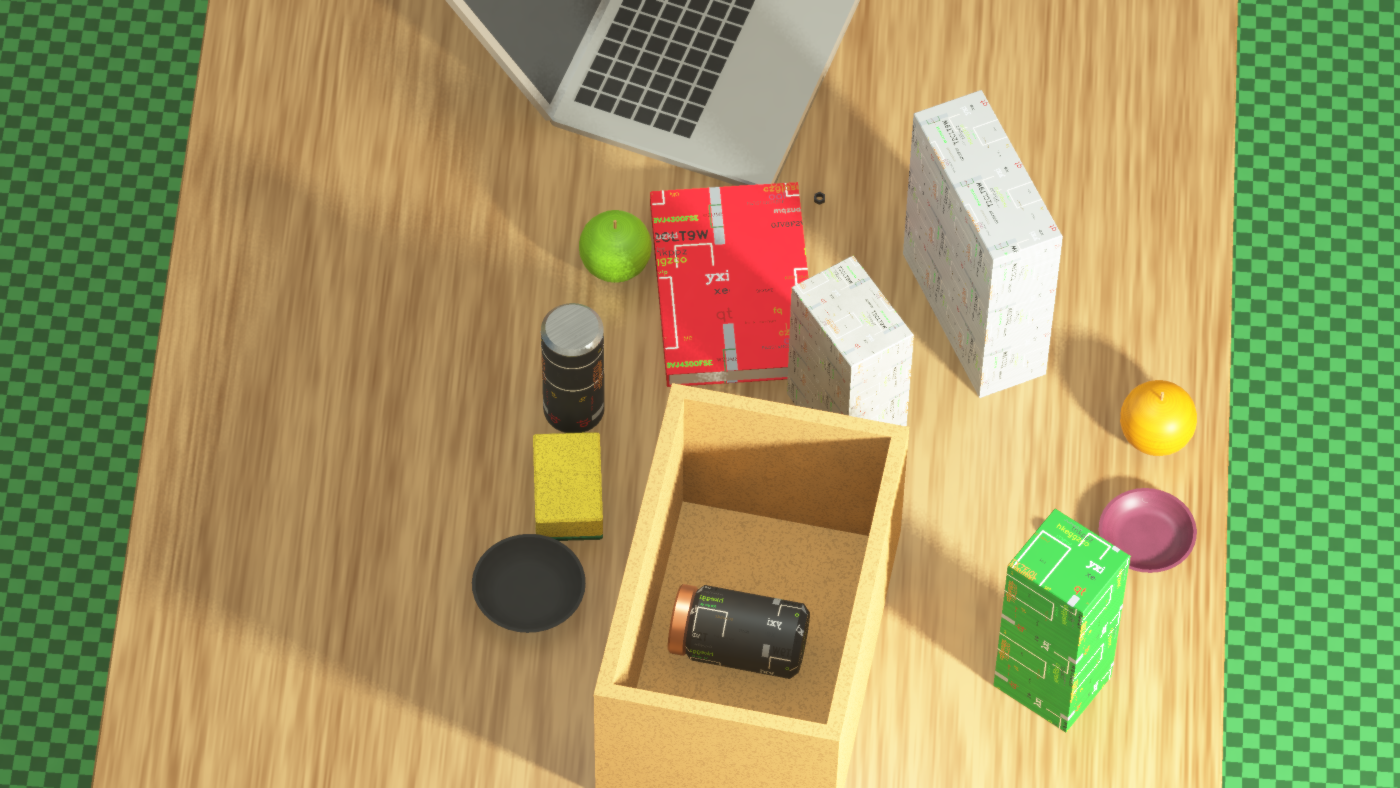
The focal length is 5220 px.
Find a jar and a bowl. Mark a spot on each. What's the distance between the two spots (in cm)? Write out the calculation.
Jar: pixel (739, 630), depth ≈ 432.3 cm
Bowl: pixel (1149, 529), depth ≈ 444.6 cm
Difference across the image ≈ 35.9 cm
Depth difference = 444.6 - 432.3 = 12.3 cm
Straight-line distance = √(difference across the image² + depth difference²) = √(35.9² + 12.3²) = 37.9 cm
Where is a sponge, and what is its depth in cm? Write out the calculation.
Position in the image: (568, 486)
Edges: (566, 433), (569, 540)
Apparent size = √((569 - 566)² + (540 - 433)²) = 107 px
Physical size ≈ 9.4 cm
Distance from the camera = focal length × physical size / apparent size = 5220 × 9.4 / 107 = 458.6 cm
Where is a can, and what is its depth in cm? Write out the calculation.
Position in the image: (573, 368)
Edges: (542, 368), (603, 367)
Apparent size = √((603 - 542)² + (368 - 367)²) = 61 px
Physical size ≈ 5.2 cm
Distance from the camera = focal length × physical size / apparent size = 5220 × 5.2 / 61 = 445.0 cm
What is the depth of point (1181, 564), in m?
4.433
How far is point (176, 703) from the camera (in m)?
4.354
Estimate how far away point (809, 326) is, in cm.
438.1
